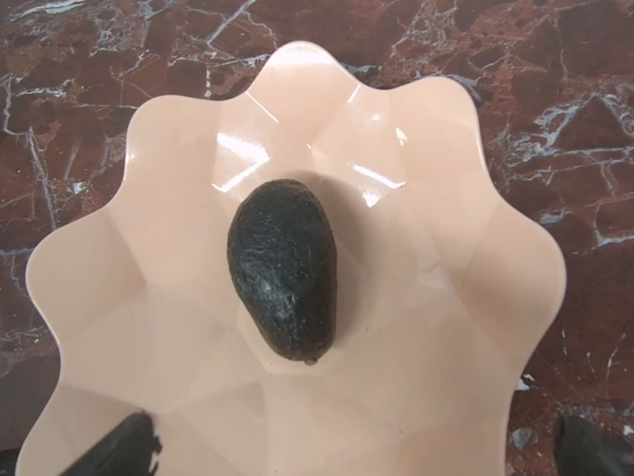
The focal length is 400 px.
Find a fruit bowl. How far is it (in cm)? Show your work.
Location: (345, 455)
Edge pixels: (29, 290), (553, 318)
Apparent span = sqrt((553 - 29)**2 + (318 - 290)**2) = 525 px
True span ~ 24.6 cm
Distance from the camera = focal length * true span / apparent span = 400 * 24.6 / 525 = 18.7 cm
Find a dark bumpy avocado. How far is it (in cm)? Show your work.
Location: (281, 241)
Edge pixels: (230, 273), (335, 270)
Apparent span = sqrt((335 - 230)**2 + (273 - 270)**2) = 105 px
True span ~ 5.3 cm
Distance from the camera = focal length * true span / apparent span = 400 * 5.3 / 105 = 20.2 cm
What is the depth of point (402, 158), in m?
0.237
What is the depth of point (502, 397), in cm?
16.2
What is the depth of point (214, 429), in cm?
20.6
